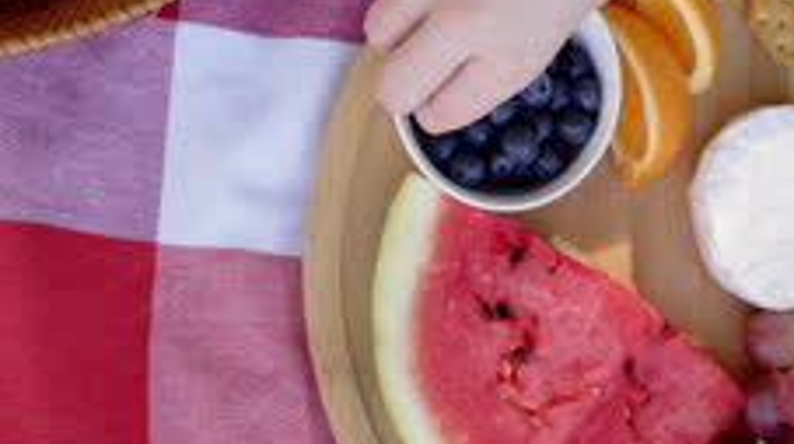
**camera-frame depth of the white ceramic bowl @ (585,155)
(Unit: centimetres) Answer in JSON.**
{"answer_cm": 93.7}

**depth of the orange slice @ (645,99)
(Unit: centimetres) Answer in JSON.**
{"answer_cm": 96.0}

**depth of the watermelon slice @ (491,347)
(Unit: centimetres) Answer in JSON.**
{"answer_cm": 97.8}

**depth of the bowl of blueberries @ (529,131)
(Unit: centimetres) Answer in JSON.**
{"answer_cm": 91.9}

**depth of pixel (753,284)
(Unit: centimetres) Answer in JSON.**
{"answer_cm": 98.2}

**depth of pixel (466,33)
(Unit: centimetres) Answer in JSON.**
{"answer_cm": 74.6}

